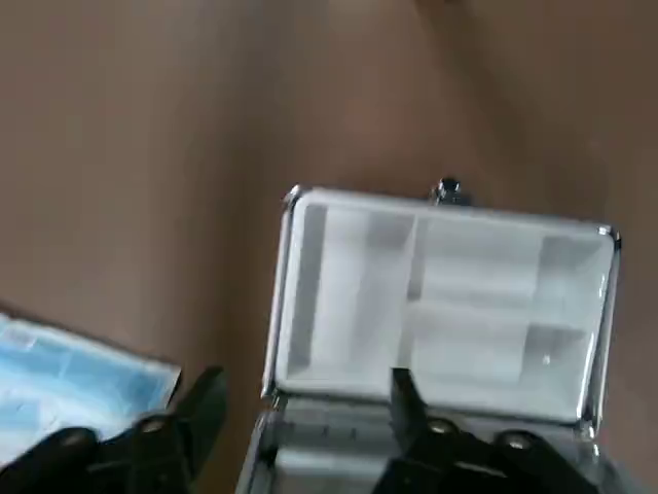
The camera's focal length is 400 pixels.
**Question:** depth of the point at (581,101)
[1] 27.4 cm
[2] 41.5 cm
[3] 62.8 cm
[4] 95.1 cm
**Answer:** 2

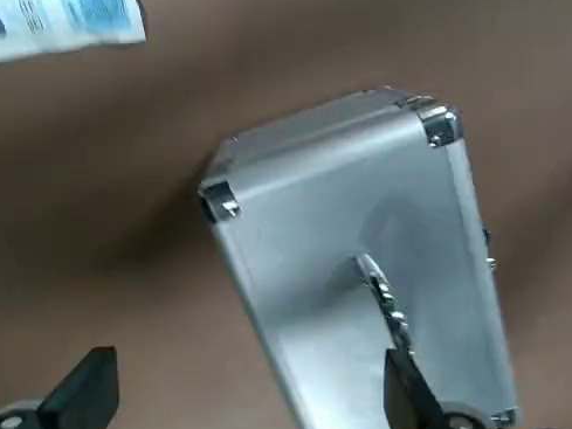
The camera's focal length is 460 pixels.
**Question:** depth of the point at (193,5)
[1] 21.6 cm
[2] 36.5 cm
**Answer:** 2

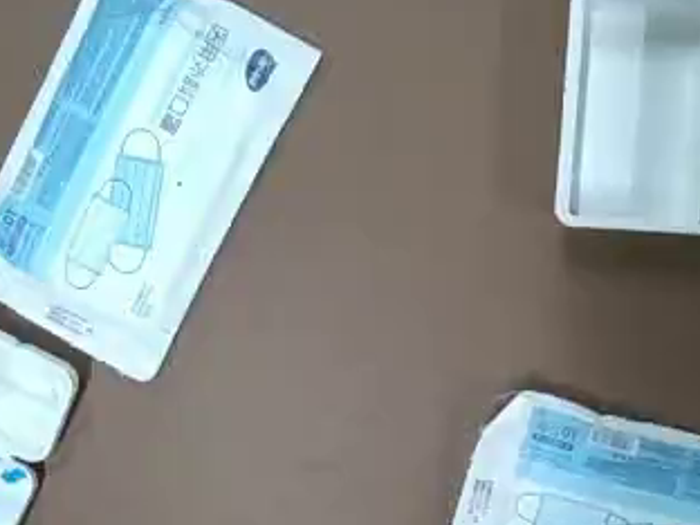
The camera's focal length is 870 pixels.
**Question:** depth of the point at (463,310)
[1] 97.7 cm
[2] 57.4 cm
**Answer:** 2

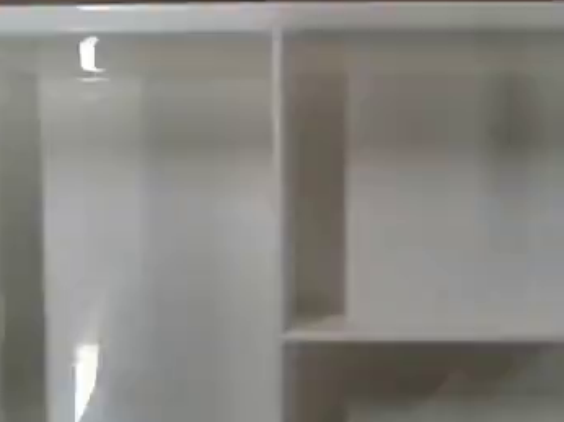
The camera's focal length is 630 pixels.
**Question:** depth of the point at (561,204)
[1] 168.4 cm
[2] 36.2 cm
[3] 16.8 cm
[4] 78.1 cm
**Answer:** 3

